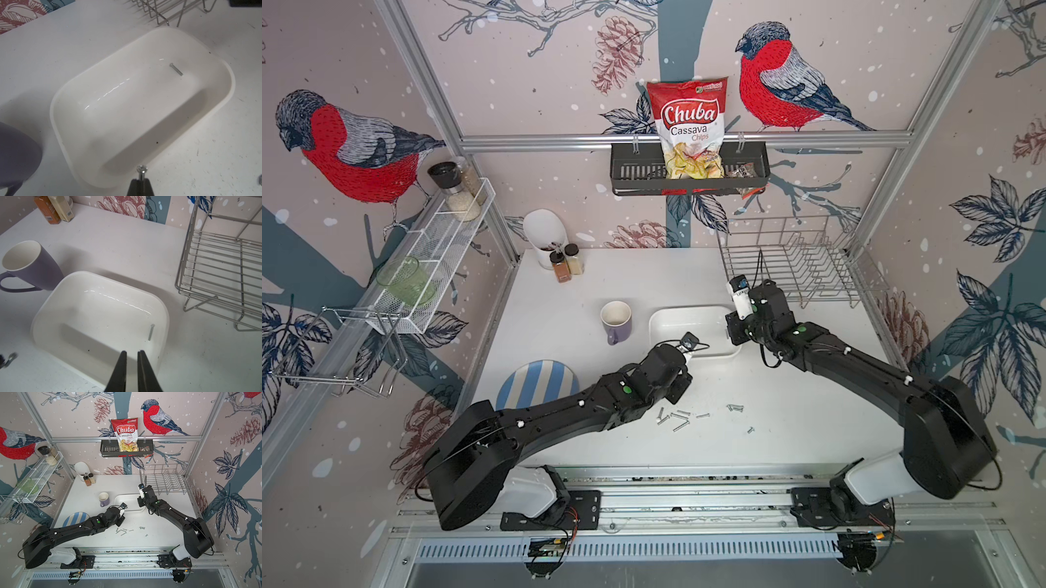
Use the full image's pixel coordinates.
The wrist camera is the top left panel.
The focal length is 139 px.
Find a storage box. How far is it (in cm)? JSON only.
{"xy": [229, 85], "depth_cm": 18.8}
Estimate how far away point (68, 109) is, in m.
0.220
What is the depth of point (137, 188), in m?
0.083
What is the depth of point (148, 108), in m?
0.250
